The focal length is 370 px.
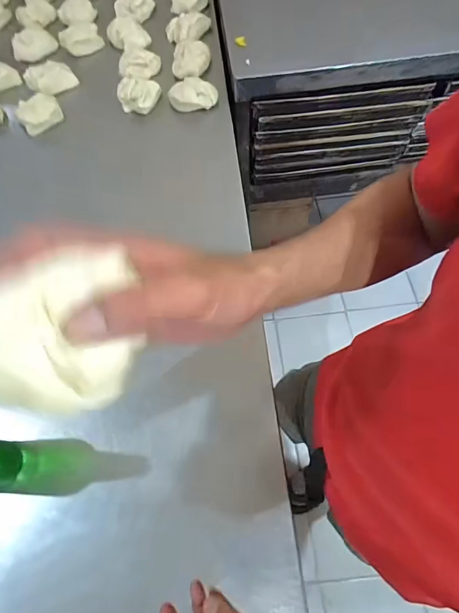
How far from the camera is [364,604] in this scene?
1092 millimetres

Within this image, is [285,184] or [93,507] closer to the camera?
[93,507]

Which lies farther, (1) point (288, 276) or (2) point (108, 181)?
(2) point (108, 181)

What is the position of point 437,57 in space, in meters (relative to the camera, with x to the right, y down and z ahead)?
(0.441, -0.527, 0.785)

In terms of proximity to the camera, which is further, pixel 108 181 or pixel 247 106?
pixel 108 181

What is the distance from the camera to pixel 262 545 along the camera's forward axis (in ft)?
1.66

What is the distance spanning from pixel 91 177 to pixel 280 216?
2.344 ft

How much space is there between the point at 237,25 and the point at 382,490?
4.767 feet

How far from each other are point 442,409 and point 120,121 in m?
0.98

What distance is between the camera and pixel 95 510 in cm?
51.7

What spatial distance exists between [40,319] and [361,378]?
29.8 centimetres

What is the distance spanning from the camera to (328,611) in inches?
42.17

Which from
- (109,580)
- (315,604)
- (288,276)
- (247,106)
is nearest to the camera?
(288,276)

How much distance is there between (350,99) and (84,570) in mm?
1013

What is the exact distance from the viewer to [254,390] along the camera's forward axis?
24.10 inches

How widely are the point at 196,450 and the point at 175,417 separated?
0.06 meters

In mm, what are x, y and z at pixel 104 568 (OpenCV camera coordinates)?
(-167, 349, 495)

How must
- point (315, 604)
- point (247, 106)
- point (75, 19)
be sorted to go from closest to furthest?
point (247, 106), point (75, 19), point (315, 604)

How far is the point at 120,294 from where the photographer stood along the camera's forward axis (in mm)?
186

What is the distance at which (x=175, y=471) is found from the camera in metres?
0.55

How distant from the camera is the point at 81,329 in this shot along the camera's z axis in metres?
0.18

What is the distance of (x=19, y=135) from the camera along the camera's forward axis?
0.89 meters

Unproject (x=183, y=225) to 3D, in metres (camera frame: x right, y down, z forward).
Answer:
(-0.147, -0.259, 1.183)
